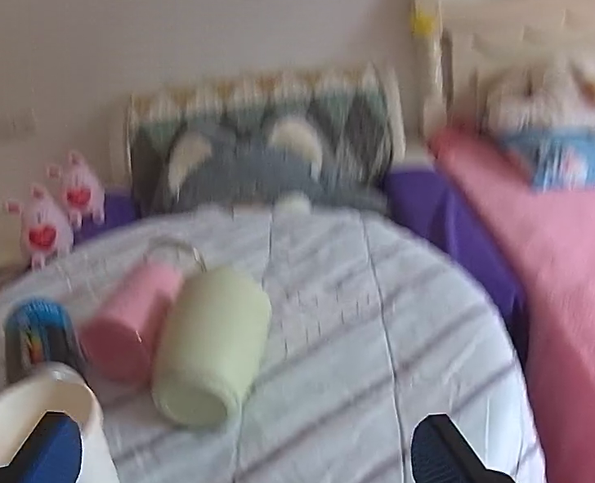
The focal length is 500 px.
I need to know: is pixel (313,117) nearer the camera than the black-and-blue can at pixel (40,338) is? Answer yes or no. no
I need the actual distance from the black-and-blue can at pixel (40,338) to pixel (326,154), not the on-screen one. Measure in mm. about 902 mm
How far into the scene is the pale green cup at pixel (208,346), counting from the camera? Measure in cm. about 32.1 cm
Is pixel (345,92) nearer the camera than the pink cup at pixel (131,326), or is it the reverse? the pink cup at pixel (131,326)
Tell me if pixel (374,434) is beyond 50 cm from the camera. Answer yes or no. no
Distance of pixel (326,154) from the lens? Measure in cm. about 115.8 cm
